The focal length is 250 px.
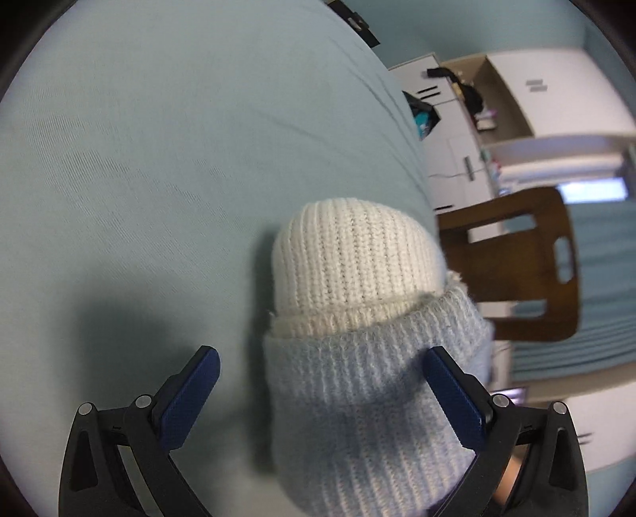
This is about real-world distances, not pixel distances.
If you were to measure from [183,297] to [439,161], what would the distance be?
1.506 m

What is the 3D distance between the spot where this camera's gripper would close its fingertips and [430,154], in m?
1.510

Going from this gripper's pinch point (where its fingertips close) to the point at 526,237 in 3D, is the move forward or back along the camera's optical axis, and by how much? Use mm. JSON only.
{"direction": "forward", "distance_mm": 411}

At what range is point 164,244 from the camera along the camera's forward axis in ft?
0.437

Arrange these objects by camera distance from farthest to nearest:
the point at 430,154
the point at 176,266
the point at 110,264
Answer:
the point at 430,154, the point at 176,266, the point at 110,264

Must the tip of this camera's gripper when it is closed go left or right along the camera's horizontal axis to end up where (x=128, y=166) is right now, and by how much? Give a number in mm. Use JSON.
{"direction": "left", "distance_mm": 125}

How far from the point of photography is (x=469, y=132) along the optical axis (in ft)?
3.608

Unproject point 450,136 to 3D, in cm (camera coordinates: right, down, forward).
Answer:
(79.5, -83.6, 117.1)

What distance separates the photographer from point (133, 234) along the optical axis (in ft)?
0.381

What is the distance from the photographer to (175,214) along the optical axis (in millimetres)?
140

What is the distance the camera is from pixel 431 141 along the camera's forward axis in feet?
4.096

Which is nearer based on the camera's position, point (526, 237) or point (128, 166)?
point (128, 166)

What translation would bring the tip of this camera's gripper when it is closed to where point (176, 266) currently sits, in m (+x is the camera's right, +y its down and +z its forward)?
(-0.093, -0.039, 0.008)

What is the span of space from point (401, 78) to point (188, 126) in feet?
6.253

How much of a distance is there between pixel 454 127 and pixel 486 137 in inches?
16.02

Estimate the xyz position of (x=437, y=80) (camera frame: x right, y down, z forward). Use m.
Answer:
(0.815, -1.344, 1.161)

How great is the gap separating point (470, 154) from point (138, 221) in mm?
1540

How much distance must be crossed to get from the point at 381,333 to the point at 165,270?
0.134m

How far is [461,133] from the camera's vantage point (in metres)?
1.127

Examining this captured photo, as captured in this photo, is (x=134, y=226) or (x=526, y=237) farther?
(x=526, y=237)

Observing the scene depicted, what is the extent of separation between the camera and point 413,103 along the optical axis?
1073 millimetres

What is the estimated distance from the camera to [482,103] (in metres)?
1.191

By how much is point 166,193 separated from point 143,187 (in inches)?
0.72

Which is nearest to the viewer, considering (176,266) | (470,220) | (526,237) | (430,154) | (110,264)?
(110,264)

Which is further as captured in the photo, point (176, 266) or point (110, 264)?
point (176, 266)

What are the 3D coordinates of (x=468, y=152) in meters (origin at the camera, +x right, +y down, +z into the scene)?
(0.861, -0.701, 1.113)

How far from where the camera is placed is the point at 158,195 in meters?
0.130
